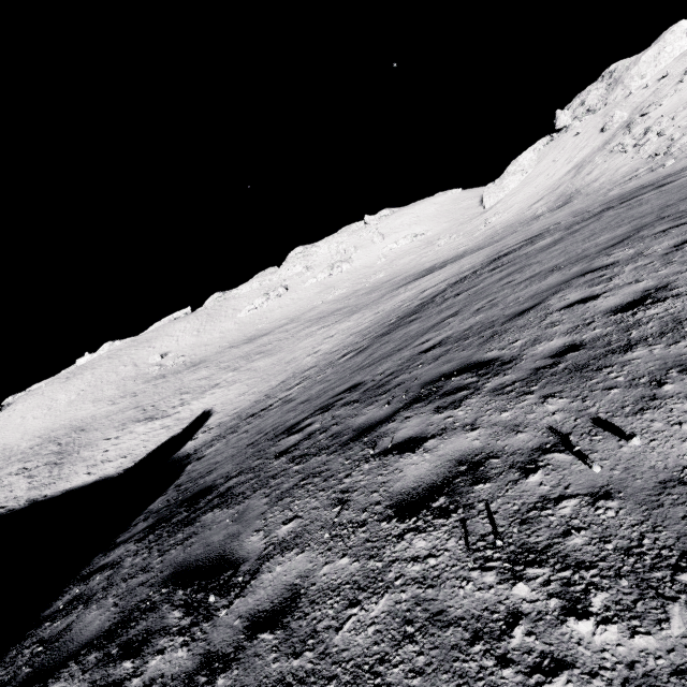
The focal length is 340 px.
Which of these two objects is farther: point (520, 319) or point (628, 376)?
point (520, 319)

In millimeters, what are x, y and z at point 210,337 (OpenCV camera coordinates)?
(-26437, -1177, 68500)

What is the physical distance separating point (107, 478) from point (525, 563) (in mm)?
31657

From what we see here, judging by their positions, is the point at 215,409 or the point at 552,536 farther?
the point at 215,409

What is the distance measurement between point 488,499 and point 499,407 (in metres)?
1.39

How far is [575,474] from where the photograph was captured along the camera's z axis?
2279mm

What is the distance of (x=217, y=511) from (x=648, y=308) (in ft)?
21.4

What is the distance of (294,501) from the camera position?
3.88 m

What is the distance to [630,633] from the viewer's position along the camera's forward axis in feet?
4.54

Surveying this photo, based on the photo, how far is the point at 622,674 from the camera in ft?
4.21

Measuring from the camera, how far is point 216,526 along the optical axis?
4.53 meters

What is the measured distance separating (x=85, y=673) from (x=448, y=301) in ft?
49.0

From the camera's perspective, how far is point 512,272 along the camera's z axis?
12.8m

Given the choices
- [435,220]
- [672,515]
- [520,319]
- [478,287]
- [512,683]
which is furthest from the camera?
[435,220]

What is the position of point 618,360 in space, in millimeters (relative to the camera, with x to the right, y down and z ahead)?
(2748, 166, 3428)

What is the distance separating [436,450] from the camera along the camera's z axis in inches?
135

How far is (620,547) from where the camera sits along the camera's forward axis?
1710 millimetres

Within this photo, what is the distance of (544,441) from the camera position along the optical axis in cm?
275

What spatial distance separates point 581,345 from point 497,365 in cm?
101

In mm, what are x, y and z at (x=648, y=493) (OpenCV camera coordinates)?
(1697, 832, 1909)

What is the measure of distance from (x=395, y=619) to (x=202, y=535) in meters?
3.48

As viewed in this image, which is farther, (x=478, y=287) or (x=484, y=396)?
(x=478, y=287)

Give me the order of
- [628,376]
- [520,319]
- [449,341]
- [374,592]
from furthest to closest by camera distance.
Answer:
1. [449,341]
2. [520,319]
3. [628,376]
4. [374,592]
